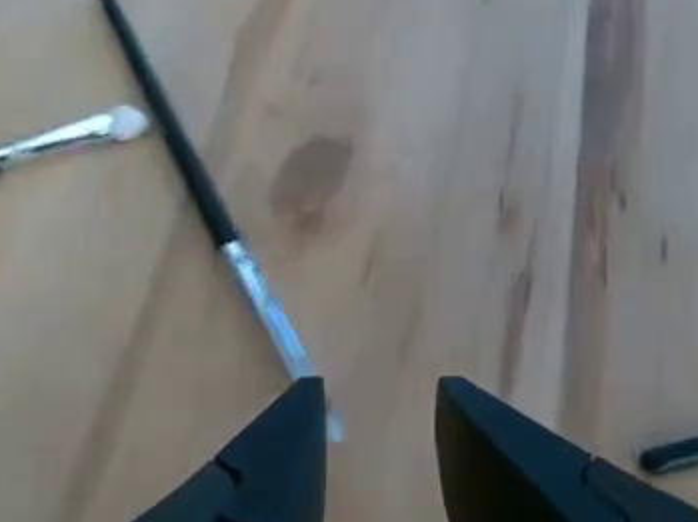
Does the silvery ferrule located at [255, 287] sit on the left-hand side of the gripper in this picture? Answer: Yes
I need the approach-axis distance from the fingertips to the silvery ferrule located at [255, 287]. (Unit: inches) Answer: 1.7 in
